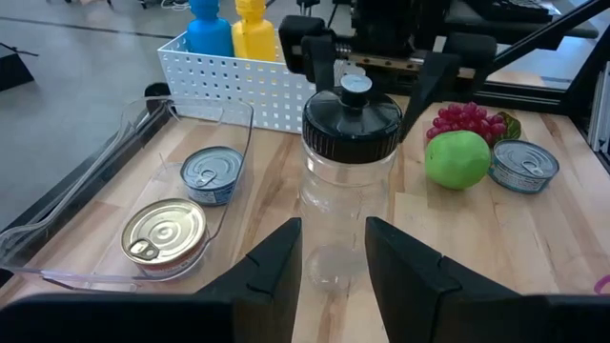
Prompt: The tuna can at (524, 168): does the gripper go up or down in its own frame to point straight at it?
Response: down

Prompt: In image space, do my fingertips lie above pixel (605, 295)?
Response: yes

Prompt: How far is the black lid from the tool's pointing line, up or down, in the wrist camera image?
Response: up: 2.4 cm

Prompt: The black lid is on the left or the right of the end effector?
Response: right

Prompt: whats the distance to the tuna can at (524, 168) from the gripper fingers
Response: about 43.3 cm

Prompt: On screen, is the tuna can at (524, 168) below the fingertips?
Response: no

